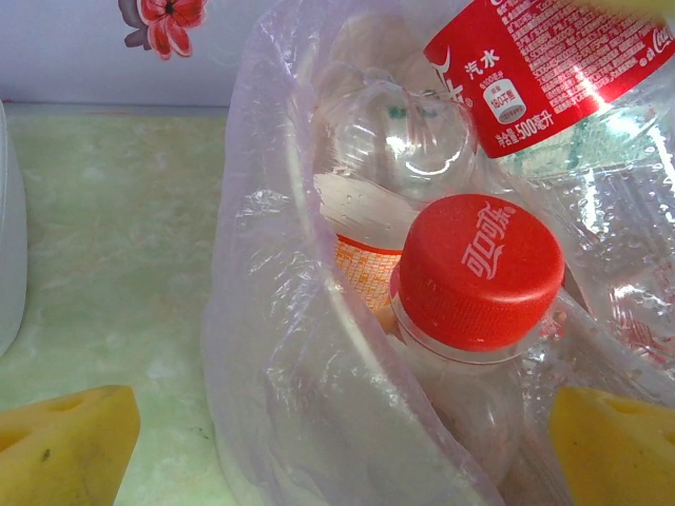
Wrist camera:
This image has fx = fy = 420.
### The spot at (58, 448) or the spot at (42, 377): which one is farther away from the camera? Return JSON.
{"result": "spot at (42, 377)"}

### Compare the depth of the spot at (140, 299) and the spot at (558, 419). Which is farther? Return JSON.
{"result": "spot at (140, 299)"}

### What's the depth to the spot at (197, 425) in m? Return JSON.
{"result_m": 0.333}

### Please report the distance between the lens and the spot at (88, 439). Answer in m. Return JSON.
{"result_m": 0.077}

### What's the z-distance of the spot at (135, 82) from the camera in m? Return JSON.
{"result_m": 0.491}

